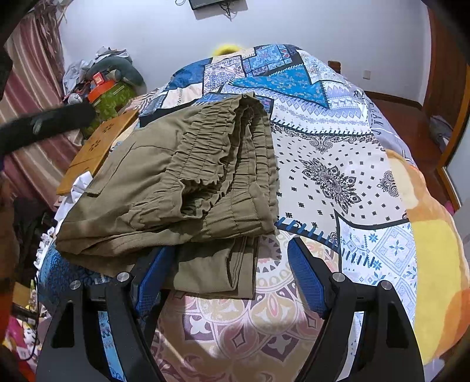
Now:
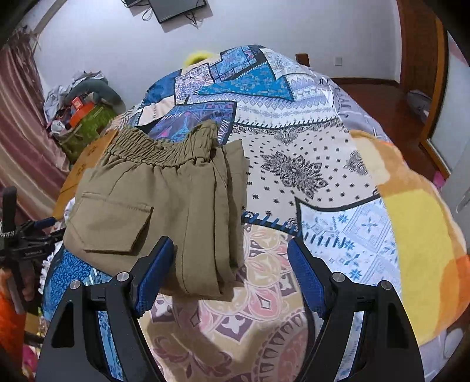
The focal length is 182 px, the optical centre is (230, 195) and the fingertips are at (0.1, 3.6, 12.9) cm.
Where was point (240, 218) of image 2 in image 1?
[289, 227]
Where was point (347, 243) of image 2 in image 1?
[376, 263]
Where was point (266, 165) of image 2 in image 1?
[307, 171]
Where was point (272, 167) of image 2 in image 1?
[312, 175]
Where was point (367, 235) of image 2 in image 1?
[394, 257]
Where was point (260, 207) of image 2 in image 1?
[307, 217]
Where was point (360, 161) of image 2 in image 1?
[393, 182]
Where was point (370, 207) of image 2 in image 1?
[399, 230]
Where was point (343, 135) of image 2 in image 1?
[378, 153]
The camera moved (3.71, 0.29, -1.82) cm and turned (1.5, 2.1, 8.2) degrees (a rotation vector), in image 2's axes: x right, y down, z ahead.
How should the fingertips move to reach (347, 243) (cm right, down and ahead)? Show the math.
Match in image 1: (376, 263)
Lens distortion: too large to triangulate
Depth ≈ 16.6 cm
Right of the camera ≈ 13.0 cm
Down from the camera ≈ 5.4 cm
Offset = (right, down, depth) − fingertips = (13.0, 5.4, 16.6) − (0.1, 3.6, 12.9) = (12.9, 1.8, 3.7) cm
Between the fingers? no
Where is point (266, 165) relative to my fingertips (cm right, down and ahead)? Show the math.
Match in image 1: (307, 171)
Lens distortion: too large to triangulate
Depth ≈ 24.4 cm
Right of the camera ≈ 5.0 cm
Down from the camera ≈ -4.0 cm
Offset = (right, down, depth) − fingertips = (5.0, -4.0, 24.4) − (0.1, 3.6, 12.9) = (4.9, -7.6, 11.5) cm
Between the fingers? no
